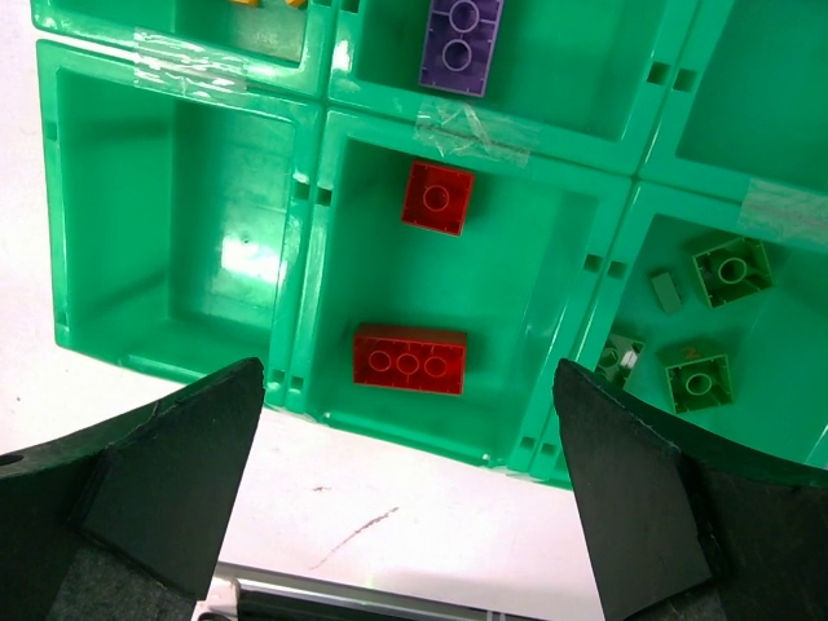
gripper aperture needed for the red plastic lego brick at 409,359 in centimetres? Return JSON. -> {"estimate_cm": 3.6}
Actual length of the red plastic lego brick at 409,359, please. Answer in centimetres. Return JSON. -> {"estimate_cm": 6.3}
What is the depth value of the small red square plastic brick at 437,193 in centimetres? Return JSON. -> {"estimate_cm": 25.6}
